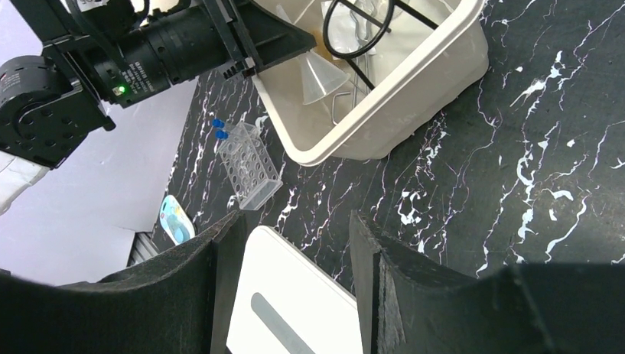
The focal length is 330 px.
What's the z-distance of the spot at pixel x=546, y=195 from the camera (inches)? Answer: Along the camera's viewing axis, the spot at pixel x=546, y=195 is 12.1 inches out.
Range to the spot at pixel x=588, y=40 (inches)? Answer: The camera is separated from the spot at pixel x=588, y=40 by 11.9 inches.
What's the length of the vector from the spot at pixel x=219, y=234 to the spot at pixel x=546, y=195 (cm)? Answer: The spot at pixel x=219, y=234 and the spot at pixel x=546, y=195 are 32.0 centimetres apart.
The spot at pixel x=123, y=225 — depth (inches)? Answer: The distance between the lens and the spot at pixel x=123, y=225 is 31.5 inches.
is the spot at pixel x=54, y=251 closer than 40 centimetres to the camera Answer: No
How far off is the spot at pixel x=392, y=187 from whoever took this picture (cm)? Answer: From the viewpoint of this photo, the spot at pixel x=392, y=187 is 41.0 centimetres away.
